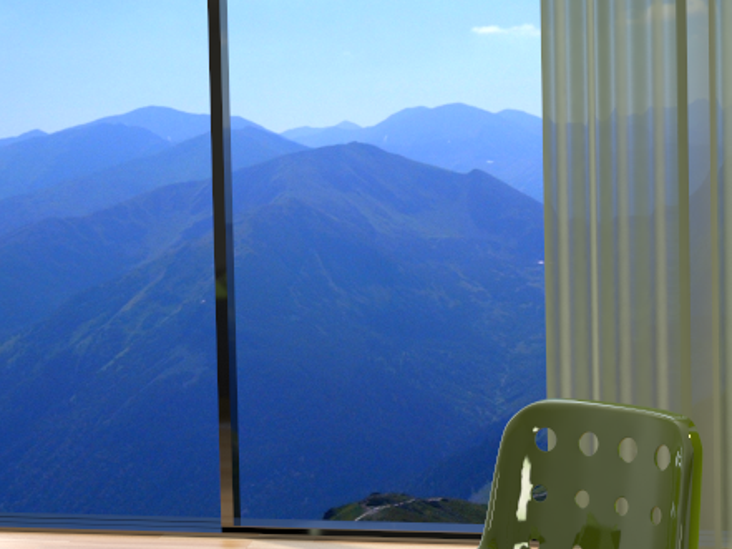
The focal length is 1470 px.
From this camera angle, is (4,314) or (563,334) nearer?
(563,334)

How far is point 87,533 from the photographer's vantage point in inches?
198

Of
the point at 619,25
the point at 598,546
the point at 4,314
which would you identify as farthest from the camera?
the point at 4,314

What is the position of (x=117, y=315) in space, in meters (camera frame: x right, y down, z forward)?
(-1.88, 0.31, 11.03)

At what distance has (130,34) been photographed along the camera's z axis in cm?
1092

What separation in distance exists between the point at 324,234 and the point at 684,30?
671 centimetres

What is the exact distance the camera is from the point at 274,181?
11.1 metres

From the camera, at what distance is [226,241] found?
16.3 feet

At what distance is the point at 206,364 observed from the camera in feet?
36.6

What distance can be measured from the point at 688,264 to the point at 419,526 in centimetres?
125

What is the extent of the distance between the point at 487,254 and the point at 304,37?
6.96ft

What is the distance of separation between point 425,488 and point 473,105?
289 cm

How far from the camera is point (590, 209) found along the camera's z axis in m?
4.62

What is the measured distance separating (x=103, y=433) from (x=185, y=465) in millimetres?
666

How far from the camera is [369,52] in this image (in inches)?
433

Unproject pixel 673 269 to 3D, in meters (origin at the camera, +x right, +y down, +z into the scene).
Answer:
(0.93, -0.02, 4.55)

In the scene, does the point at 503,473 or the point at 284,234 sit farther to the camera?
the point at 284,234

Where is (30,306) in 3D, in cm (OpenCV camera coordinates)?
(-249, 23, 1081)

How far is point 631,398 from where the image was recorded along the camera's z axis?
15.1 ft

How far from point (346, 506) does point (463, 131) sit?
297 cm

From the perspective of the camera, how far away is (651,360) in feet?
15.2

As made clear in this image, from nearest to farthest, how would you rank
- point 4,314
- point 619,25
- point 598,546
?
point 598,546, point 619,25, point 4,314

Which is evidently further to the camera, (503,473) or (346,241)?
(346,241)
